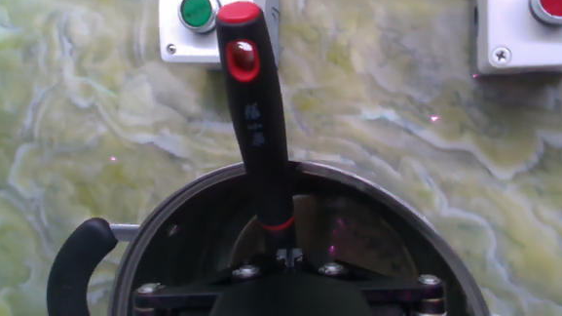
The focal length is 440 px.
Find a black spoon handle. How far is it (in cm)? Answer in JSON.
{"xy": [247, 59], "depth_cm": 18.4}
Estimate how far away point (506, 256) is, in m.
0.347
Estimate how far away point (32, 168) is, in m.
0.448
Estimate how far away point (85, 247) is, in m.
0.294
